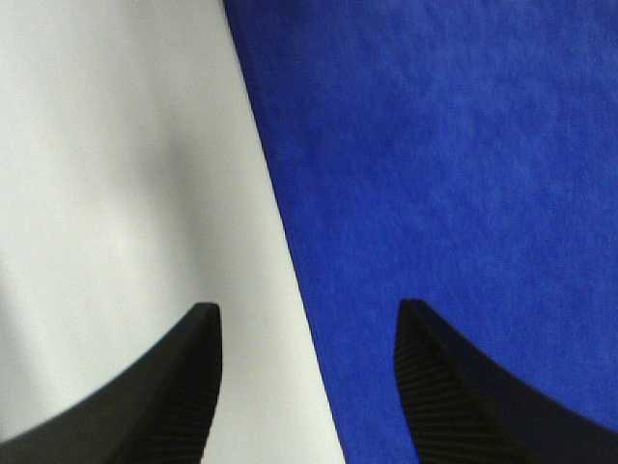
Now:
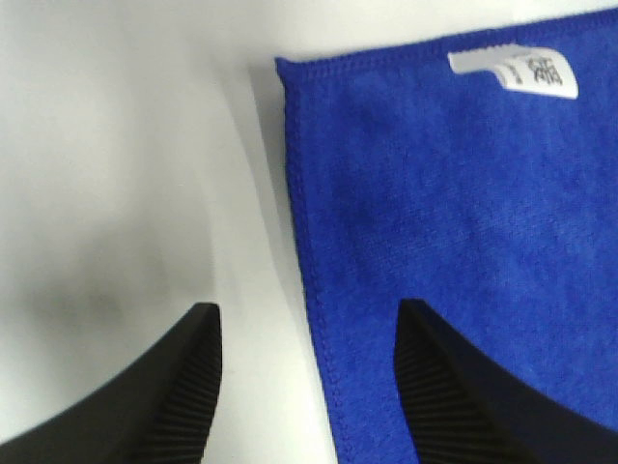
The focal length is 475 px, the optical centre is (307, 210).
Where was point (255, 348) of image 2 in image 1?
[192, 37]
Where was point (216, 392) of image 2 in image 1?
on the gripper
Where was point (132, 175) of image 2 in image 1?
out of view
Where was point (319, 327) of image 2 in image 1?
[238, 22]
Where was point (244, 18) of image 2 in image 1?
out of view
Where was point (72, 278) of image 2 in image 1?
out of view
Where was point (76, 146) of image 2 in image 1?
out of view
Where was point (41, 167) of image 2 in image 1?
out of view
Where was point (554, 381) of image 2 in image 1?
[431, 91]
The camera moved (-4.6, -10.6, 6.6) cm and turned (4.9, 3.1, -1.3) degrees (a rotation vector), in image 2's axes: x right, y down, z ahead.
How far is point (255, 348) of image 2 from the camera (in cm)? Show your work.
Match in image 1: (192, 37)
Lens distortion: small
Corrected for the turn = (192, 37) rotated by (-4.9, -3.1, 1.3) degrees = (171, 77)
Disparity in y = 77 - 348 = -271 px
Pixels from centre = 77 - 210 = -133 px
Depth = (focal length × move down - pixels from centre × move ahead) / disparity = (475 × (-10.6) - (-133) × 6.6) / (-271) = (-5035 - (-877.8)) / (-271) = -4157.2 / (-271) = 15.3 cm
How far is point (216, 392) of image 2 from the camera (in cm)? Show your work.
Match in image 1: it moves with the camera, so can't triangulate
Depth by eye ≈ 11.4 cm
